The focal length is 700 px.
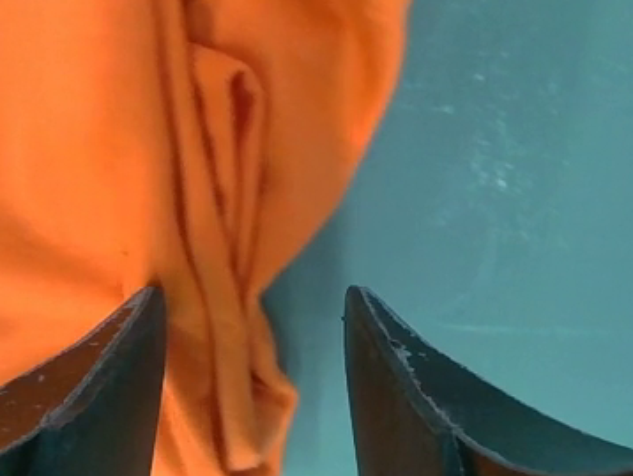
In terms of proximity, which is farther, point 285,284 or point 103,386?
point 285,284

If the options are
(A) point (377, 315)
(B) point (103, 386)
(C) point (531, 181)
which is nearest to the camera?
(B) point (103, 386)

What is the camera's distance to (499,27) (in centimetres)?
15.5

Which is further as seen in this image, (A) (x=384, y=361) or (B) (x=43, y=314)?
(B) (x=43, y=314)

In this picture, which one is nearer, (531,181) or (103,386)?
(103,386)

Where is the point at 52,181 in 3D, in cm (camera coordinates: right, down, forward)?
(-5.3, -1.1, 13.6)

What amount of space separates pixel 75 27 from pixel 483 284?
11.4 centimetres

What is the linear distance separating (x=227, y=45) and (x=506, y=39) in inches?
2.55

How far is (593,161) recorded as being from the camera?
0.167 m

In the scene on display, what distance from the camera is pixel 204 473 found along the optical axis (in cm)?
15.5

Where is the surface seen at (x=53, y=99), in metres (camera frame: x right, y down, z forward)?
(-0.051, -0.027, 0.130)

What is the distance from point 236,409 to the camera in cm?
15.2

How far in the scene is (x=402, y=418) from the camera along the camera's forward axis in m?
0.091

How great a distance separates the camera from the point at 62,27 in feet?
0.409

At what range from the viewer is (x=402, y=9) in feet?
0.432

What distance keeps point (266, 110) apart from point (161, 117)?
0.021 m

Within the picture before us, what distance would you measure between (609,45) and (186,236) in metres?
0.103

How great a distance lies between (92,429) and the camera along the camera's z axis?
3.22 inches

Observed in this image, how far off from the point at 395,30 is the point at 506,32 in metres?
0.036

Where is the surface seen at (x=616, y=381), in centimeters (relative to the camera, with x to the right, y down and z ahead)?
(8.0, 3.8, 19.1)

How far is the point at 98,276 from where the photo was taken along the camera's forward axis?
0.472ft

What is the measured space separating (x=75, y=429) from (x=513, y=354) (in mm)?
136

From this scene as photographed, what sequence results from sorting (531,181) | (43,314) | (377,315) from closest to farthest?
(377,315), (43,314), (531,181)
